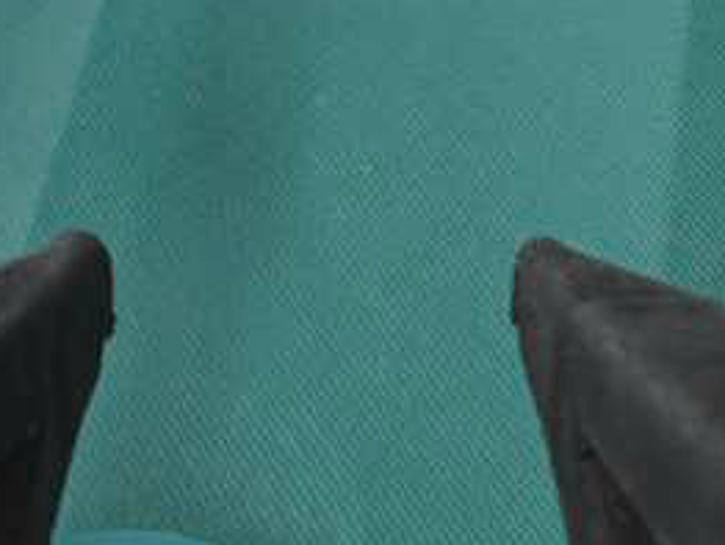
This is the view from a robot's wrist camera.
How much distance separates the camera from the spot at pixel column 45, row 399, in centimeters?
About 13.3 cm.

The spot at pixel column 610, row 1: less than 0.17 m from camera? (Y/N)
N.

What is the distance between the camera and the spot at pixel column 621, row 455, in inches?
About 4.6 in.

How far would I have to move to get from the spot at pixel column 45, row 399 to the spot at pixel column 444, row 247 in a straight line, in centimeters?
About 18.0 cm.

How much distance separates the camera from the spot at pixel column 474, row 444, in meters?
About 0.293 m.

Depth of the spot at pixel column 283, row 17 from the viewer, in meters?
About 0.329 m.

